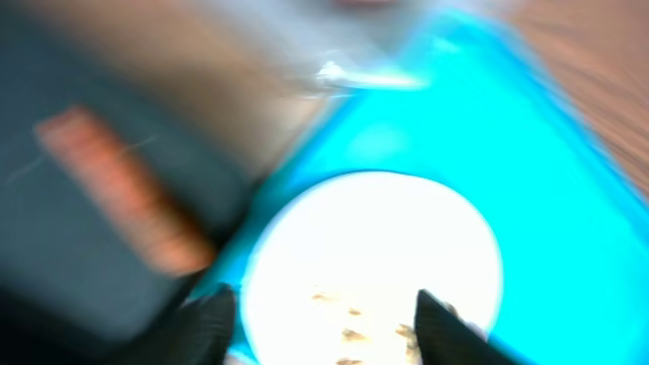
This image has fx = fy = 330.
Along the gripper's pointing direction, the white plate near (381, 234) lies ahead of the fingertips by 0.14 meters.
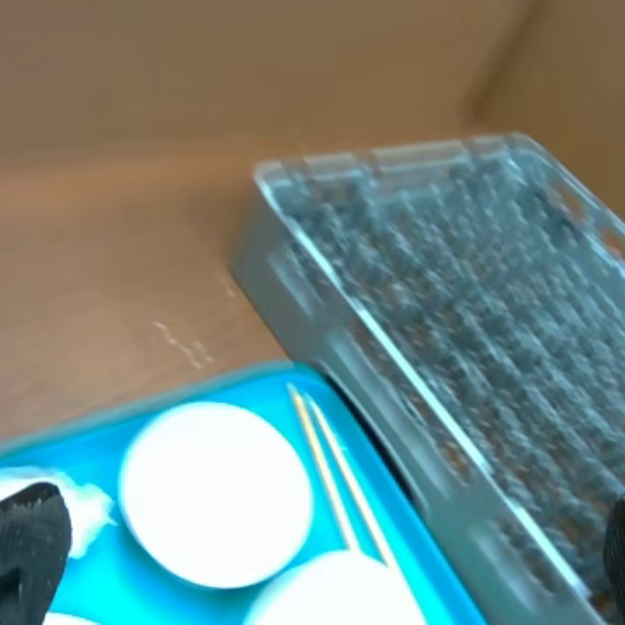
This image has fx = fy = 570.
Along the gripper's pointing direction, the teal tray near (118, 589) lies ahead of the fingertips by 0.17 meters.
